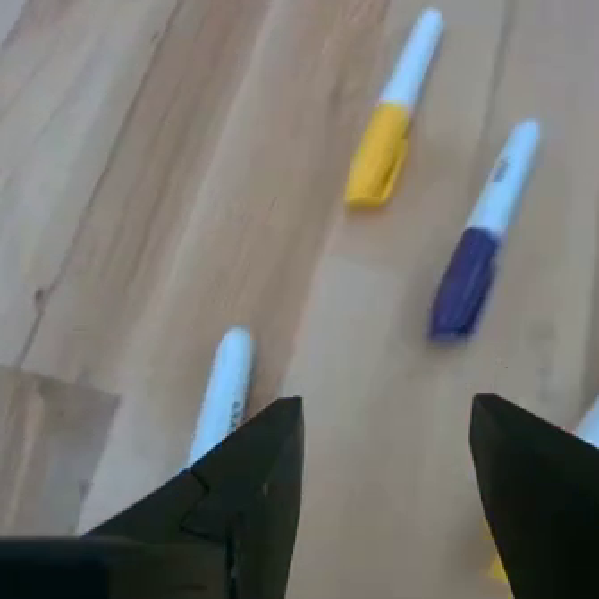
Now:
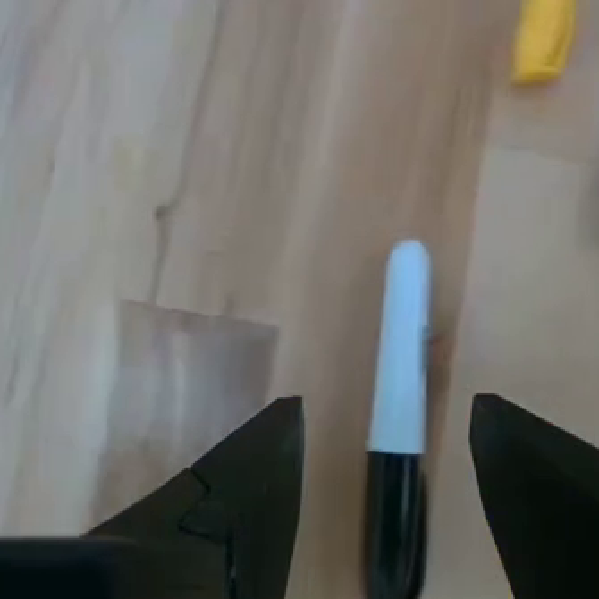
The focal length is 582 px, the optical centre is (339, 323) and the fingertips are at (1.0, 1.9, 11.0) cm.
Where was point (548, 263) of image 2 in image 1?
[361, 357]
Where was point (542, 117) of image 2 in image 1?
[372, 234]
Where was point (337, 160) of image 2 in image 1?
[193, 258]
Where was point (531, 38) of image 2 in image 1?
[360, 171]
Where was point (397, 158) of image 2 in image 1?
[244, 260]
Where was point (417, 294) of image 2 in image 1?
[235, 373]
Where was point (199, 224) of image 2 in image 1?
[70, 305]
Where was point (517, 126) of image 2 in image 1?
[349, 240]
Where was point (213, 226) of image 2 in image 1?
[82, 307]
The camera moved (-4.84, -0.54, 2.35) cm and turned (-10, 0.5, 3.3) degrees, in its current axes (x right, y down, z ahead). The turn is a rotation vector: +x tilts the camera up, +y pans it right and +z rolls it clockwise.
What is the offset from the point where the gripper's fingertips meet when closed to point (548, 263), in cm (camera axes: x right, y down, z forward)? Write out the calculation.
Match in image 1: (361, 357)
Lens distortion: small
Without the rotation = (361, 357) rotated by (10, -0.5, -3.3) degrees = (355, 254)
Shift in x = 355 − 548 = -193 px
Pixels from centre = 355 − 339 = 16 px
Depth = (focal length × move right − pixels from centre × move ahead) / shift = (582 × (-4.84) − 16 × 2.35) / (-193) = (-2816.88 − 37.6) / (-193) = -2854.48 / (-193) = 14.8 cm
Right of the camera = (x − centre x) × depth / focal length = (548 − 339) × 14.8 / 582 = 5.3 cm
Down from the camera = (y − centre y) × depth / focal length = (263 − 323) × 14.8 / 582 = -1.5 cm
From the fingertips = (right, down, depth) − fingertips = (5.3, -1.5, 14.8) − (1.0, 1.9, 11.0) = (4.3, -3.4, 3.8) cm
Between the fingers? no
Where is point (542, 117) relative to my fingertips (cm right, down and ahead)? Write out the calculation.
Match in image 1: (372, 234)
Lens distortion: small
Without the rotation = (372, 234) rotated by (10, -0.5, -3.3) degrees = (360, 124)
Shift in x = 360 − 542 = -182 px
Pixels from centre = 360 − 339 = 21 px
Depth = (focal length × move right − pixels from centre × move ahead) / shift = (582 × (-4.84) − 21 × 2.35) / (-182) = (-2816.88 − 49.35) / (-182) = -2866.23 / (-182) = 15.7 cm
Right of the camera = (x − centre x) × depth / focal length = (542 − 339) × 15.7 / 582 = 5.5 cm
Down from the camera = (y − centre y) × depth / focal length = (117 − 323) × 15.7 / 582 = -5.6 cm
From the fingertips = (right, down, depth) − fingertips = (5.5, -5.6, 15.7) − (1.0, 1.9, 11.0) = (4.5, -7.5, 4.7) cm
Between the fingers? no
